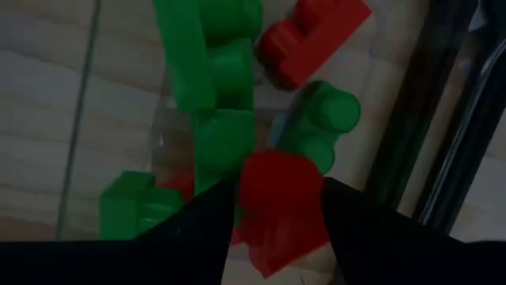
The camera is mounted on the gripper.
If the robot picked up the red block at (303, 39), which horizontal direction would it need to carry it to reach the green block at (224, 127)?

left

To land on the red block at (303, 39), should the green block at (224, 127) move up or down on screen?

up

